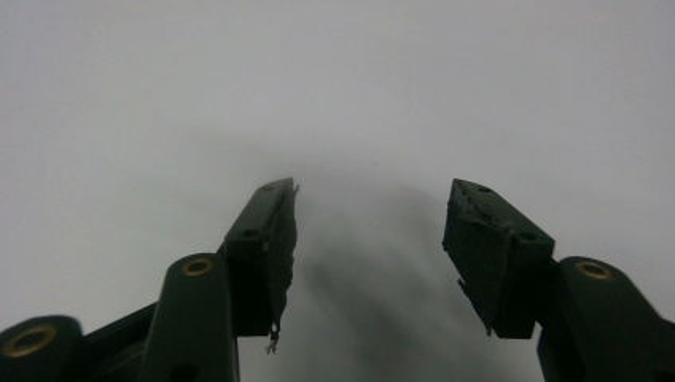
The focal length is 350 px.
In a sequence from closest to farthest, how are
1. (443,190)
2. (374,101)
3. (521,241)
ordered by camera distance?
(521,241), (443,190), (374,101)

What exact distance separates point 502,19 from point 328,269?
0.562ft

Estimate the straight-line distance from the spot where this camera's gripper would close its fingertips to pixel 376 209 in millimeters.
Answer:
19

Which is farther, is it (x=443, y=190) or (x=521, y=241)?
(x=443, y=190)

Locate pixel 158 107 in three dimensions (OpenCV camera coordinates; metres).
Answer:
(-0.078, -0.036, 0.150)

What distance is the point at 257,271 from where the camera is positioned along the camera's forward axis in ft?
0.247

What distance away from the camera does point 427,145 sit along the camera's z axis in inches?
5.74

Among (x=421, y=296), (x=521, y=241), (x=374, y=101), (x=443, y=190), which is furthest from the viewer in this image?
(x=374, y=101)

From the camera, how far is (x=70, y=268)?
11.4cm

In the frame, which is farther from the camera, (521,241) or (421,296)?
(421,296)

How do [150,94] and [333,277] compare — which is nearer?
[333,277]

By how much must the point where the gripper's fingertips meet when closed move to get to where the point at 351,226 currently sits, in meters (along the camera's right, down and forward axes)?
(-0.004, 0.007, 0.014)

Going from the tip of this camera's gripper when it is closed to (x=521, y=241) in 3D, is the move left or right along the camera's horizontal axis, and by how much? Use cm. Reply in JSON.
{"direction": "right", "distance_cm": 2.7}

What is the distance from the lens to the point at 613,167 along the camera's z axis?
144 mm

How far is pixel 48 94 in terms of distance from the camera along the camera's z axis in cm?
15.1

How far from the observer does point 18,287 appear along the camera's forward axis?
111mm

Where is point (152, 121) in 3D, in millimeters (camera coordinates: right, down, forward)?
(-78, -29, 146)

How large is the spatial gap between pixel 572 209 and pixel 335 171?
9.4 centimetres

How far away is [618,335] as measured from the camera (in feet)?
0.168

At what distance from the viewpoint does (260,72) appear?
0.534ft

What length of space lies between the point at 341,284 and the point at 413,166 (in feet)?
0.184

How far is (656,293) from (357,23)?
0.169 m

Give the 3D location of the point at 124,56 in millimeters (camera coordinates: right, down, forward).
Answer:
(-101, -64, 164)

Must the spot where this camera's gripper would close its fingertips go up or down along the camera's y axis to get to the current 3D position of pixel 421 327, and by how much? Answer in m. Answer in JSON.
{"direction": "down", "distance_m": 0.037}

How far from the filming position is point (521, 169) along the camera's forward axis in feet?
0.465

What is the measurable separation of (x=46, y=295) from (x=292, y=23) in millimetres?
157
